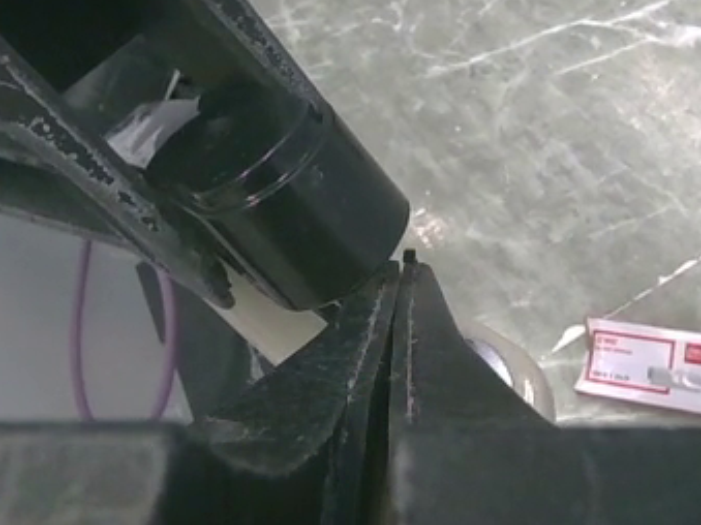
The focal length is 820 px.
Find the distance between the spot at pixel <296, 304> and the camera.
A: 12.2 inches
B: 5.6 inches
Answer: B: 5.6 inches
Find the distance between the spot at pixel <379, 193> and the camera.
A: 3.1 inches
B: 9.9 inches
C: 1.7 inches
D: 5.5 inches
Answer: D: 5.5 inches
Find the distance between the spot at pixel <261, 215> and the camera.
A: 5.2 inches
B: 3.5 inches
Answer: A: 5.2 inches
Find the distance between the spot at pixel <596, 137> and the camera.
A: 12.4 inches
B: 17.9 inches
Answer: B: 17.9 inches
Find the distance between the spot at pixel <619, 166> and the camera.
A: 4.2 inches
B: 17.5 inches
C: 8.6 inches
D: 35.8 inches
Answer: B: 17.5 inches
